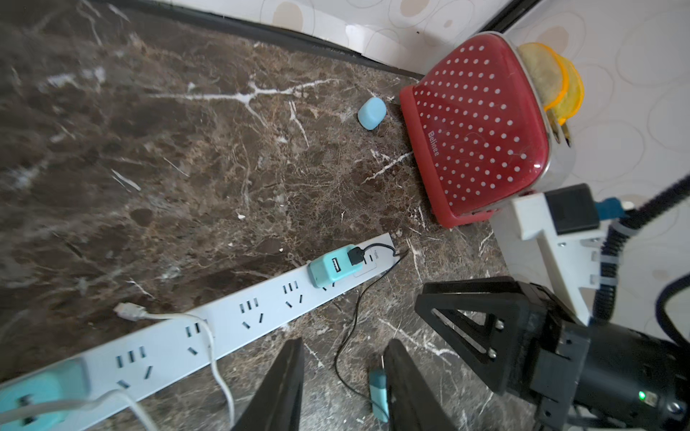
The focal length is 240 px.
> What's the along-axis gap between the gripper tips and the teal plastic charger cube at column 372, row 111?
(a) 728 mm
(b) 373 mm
b
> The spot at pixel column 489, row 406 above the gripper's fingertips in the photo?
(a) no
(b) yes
a
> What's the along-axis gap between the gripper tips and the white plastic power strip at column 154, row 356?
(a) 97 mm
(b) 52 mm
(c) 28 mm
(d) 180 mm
b
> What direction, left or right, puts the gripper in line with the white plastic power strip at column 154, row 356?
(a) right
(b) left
b
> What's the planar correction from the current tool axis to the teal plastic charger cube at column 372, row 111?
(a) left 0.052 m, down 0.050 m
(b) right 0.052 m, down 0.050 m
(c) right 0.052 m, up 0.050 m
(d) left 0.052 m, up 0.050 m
c
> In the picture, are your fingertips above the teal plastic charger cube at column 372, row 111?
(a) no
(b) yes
a
